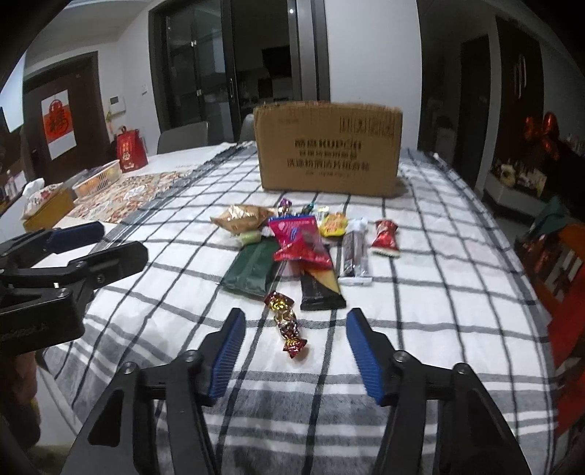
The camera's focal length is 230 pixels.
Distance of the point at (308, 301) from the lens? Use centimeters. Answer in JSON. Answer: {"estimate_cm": 19.7}
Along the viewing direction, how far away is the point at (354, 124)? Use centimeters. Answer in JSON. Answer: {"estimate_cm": 28.4}
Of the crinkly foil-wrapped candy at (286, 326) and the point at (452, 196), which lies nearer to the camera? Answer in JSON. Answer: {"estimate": "crinkly foil-wrapped candy at (286, 326)"}
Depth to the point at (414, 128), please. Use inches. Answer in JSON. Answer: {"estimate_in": 45.6}
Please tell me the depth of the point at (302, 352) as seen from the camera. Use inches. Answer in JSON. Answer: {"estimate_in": 6.6}
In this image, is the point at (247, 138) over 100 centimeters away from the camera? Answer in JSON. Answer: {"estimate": false}
